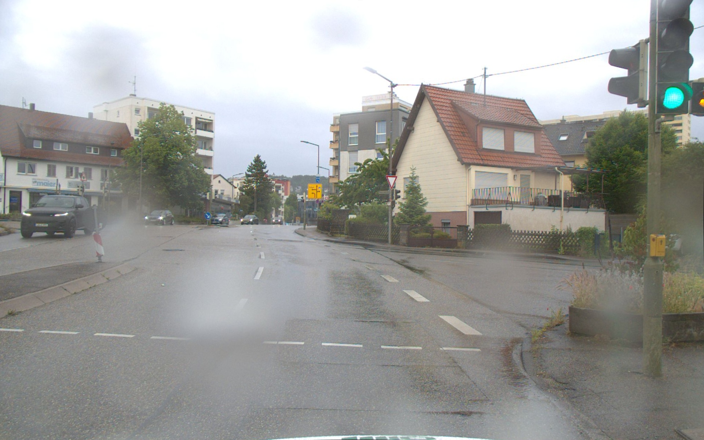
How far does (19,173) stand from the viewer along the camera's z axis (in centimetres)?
6850

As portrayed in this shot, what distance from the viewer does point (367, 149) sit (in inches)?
2507

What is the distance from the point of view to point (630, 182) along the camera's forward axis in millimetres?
39170

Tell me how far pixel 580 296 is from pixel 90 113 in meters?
83.2

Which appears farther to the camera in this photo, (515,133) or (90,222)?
(515,133)

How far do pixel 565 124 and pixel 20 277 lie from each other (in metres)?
55.6

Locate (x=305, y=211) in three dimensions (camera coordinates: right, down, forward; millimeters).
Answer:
(-4473, -414, 51265)

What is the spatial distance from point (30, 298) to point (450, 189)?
27202 mm

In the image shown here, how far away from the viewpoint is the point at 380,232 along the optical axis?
32.8 meters

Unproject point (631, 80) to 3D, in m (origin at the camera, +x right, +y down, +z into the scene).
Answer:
(2.60, -1.23, 5.63)

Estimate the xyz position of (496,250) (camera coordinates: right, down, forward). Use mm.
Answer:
(6234, 1463, 26607)

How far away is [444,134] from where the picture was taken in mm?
34595

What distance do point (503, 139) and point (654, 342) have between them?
29.3m

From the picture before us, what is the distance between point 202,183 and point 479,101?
4692cm

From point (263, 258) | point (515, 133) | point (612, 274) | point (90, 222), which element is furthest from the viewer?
point (515, 133)

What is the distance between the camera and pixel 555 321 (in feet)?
27.0

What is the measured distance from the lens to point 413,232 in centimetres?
3128

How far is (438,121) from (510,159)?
15.5ft

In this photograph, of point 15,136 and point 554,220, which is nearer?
point 554,220

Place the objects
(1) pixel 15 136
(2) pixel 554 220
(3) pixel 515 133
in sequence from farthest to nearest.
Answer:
(1) pixel 15 136 > (3) pixel 515 133 > (2) pixel 554 220

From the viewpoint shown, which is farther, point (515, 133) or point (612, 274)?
point (515, 133)

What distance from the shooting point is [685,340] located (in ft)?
22.0

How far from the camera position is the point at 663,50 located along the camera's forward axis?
536 centimetres
